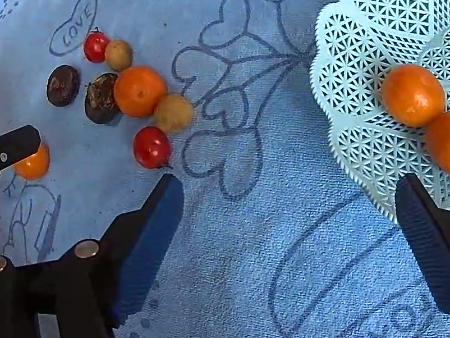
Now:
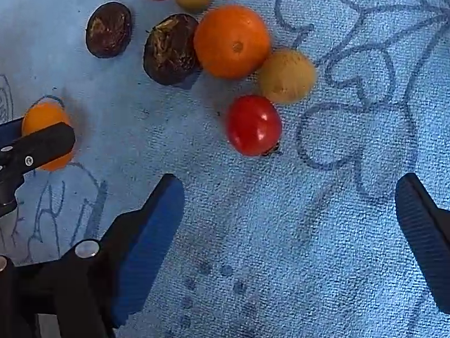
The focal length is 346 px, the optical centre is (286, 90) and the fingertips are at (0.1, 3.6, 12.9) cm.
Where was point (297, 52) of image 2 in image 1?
[183, 96]
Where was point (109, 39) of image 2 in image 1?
[62, 92]
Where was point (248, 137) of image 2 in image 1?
[147, 156]
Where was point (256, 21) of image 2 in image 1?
[154, 75]
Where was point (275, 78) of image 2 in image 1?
[163, 113]
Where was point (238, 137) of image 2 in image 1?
[141, 156]
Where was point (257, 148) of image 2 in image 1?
[153, 163]
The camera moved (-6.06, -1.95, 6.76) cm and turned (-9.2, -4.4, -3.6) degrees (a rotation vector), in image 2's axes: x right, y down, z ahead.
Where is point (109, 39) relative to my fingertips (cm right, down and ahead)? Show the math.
In image 1: (62, 92)
Lens distortion: too large to triangulate
Estimated depth ≈ 19.6 cm
Right of the camera ≈ -11.1 cm
Down from the camera ≈ -3.2 cm
Offset = (right, down, depth) − fingertips = (-11.1, -3.2, 19.6) − (0.1, 3.6, 12.9) = (-11.2, -6.8, 6.7) cm
Between the fingers? no
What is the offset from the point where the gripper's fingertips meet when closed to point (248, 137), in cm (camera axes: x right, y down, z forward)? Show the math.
In image 1: (147, 156)
Lens distortion: too large to triangulate
Estimated depth ≈ 15.5 cm
Right of the camera = (x − centre x) × depth ÷ focal length = (248 − 286) × 15.5 ÷ 346 = -1.7 cm
Down from the camera = (y − centre y) × depth ÷ focal length = (137 − 90) × 15.5 ÷ 346 = 2.1 cm
Offset = (right, down, depth) − fingertips = (-1.7, 2.1, 15.5) − (0.1, 3.6, 12.9) = (-1.8, -1.5, 2.6) cm
Between the fingers? no
